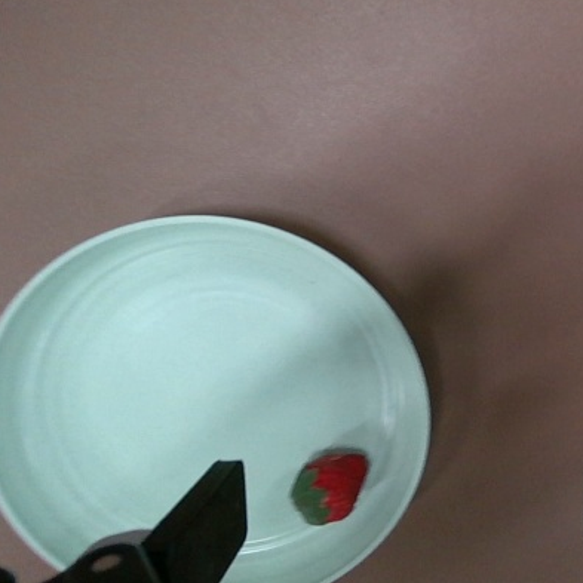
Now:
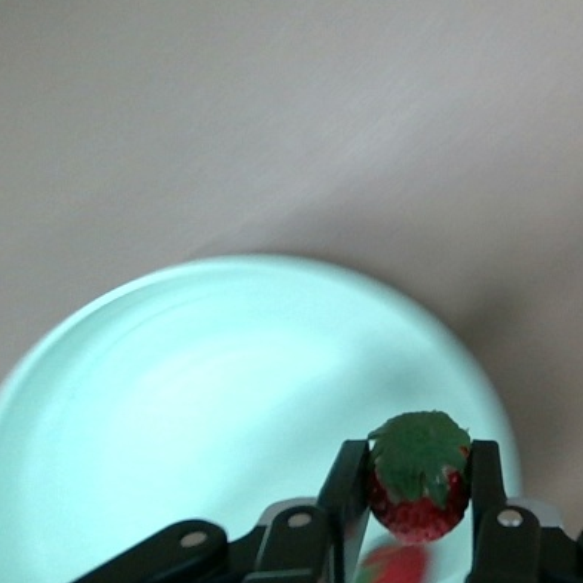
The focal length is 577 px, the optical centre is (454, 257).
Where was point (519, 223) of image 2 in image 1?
[447, 191]
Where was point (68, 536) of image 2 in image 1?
[58, 442]
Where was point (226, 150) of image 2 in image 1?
[189, 119]
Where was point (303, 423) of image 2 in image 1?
[257, 356]
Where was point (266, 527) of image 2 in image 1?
on the gripper
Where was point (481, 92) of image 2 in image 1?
[416, 74]
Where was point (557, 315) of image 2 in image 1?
[478, 271]
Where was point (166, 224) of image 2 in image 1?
[138, 183]
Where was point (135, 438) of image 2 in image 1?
[113, 364]
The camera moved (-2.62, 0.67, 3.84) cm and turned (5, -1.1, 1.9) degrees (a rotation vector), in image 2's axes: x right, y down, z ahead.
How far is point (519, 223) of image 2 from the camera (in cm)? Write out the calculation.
Match in image 1: (447, 191)
Lens distortion: small
With the camera's turn undone = (447, 191) rotated by (-5, 1.1, -1.9) degrees = (457, 242)
Shift in x = 457 - 519 = -62 px
Pixels from centre = 457 - 454 = 3 px
Depth = (focal length * move right - pixels from centre * move ahead) / shift = (577 * (-2.62) - 3 * 3.84) / (-62) = (-1511.74 - 11.52) / (-62) = -1523.26 / (-62) = 24.6 cm
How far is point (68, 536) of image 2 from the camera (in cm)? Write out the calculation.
Match in image 1: (58, 442)
Lens distortion: small
With the camera's turn undone = (58, 442) rotated by (-5, 1.1, -1.9) degrees = (68, 510)
Shift in y = 510 - 536 = -26 px
Pixels from centre = 510 - 257 = 253 px
Depth = (focal length * move down - pixels from centre * move ahead) / shift = (577 * 0.67 - 253 * 3.84) / (-26) = (386.59 - 971.52) / (-26) = -584.93 / (-26) = 22.5 cm
